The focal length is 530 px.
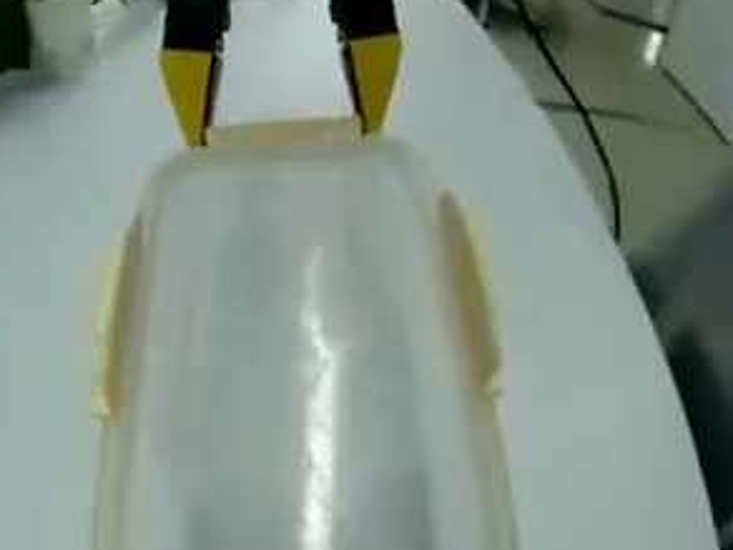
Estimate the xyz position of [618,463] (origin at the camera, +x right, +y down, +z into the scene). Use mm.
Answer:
(143, 96, 258)

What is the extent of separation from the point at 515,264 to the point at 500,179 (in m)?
0.092

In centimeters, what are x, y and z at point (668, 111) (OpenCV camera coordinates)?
(153.6, -90.2, 231.8)

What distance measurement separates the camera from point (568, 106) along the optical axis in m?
2.148

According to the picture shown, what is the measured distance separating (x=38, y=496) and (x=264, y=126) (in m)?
0.219

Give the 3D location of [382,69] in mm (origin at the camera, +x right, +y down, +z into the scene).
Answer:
(8, -86, 209)

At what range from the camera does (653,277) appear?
1.160 feet

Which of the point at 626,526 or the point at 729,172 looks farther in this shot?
the point at 729,172

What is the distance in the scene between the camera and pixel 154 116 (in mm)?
457

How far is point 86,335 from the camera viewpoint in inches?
11.58

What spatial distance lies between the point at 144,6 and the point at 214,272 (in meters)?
0.669

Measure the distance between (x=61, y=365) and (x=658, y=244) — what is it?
41.0cm

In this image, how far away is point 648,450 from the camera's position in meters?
0.264

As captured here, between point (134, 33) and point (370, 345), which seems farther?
point (134, 33)

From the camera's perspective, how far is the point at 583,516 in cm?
23.8

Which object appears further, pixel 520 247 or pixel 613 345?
pixel 520 247

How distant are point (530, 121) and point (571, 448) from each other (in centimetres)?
32.0

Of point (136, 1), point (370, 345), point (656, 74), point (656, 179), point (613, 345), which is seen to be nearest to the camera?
point (370, 345)

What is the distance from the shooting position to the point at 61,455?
0.241 meters

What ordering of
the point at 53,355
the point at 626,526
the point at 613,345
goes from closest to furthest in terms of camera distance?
1. the point at 626,526
2. the point at 53,355
3. the point at 613,345

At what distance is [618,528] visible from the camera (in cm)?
23.3

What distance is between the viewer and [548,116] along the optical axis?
2.065m

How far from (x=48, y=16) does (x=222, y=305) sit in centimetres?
48.1
